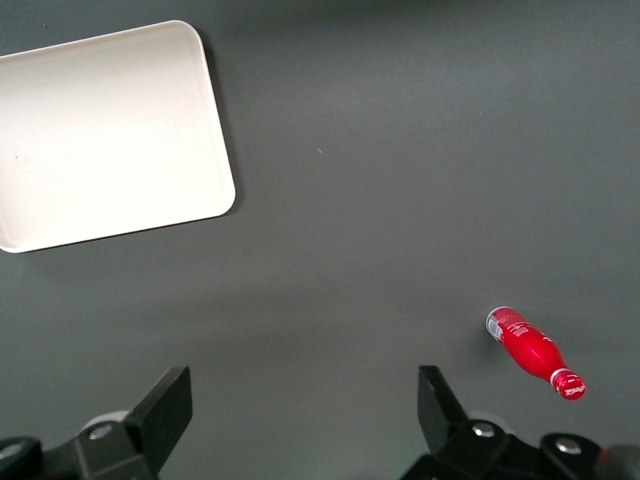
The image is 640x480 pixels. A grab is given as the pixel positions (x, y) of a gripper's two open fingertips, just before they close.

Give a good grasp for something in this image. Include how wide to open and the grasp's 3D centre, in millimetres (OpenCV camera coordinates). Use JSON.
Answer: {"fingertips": [[538, 386], [570, 356]], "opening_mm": 50, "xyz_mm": [266, 152, 442]}

